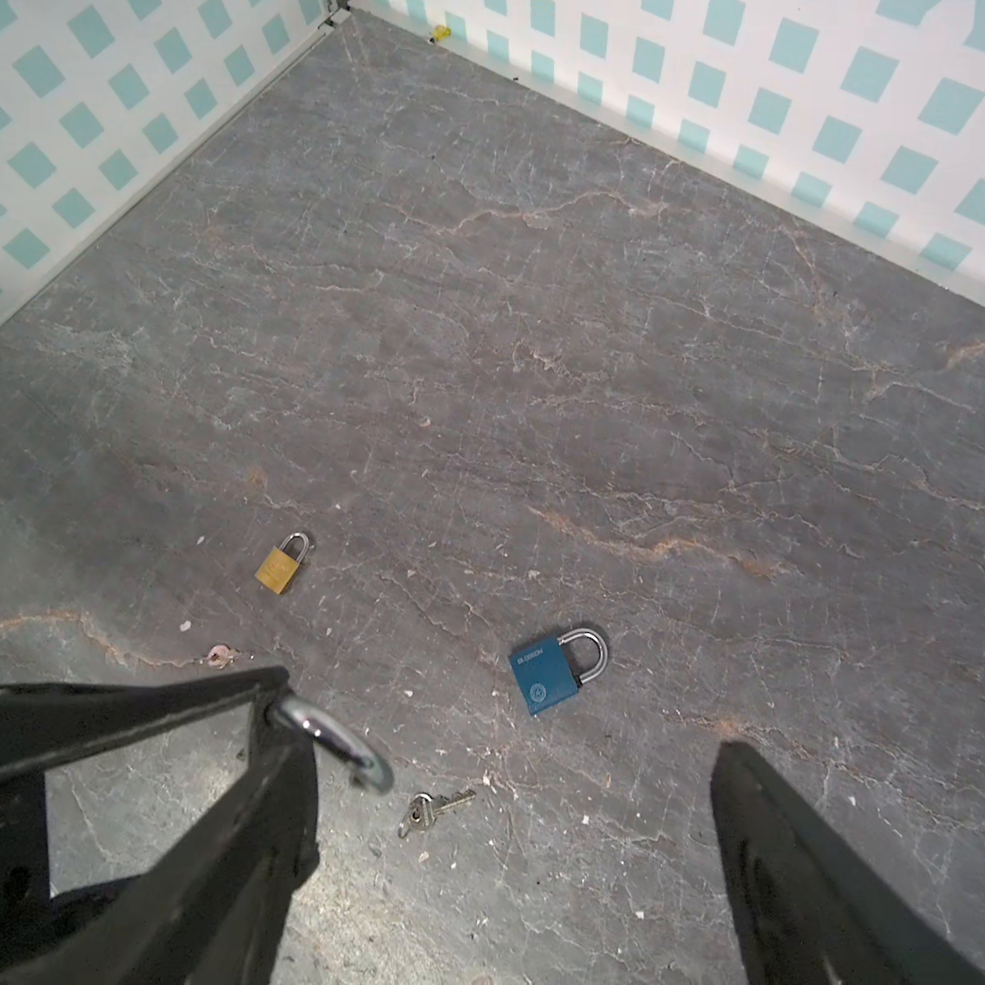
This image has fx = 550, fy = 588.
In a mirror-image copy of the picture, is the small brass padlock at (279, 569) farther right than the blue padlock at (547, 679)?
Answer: Yes.
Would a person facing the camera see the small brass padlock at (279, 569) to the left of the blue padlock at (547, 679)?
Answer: No.
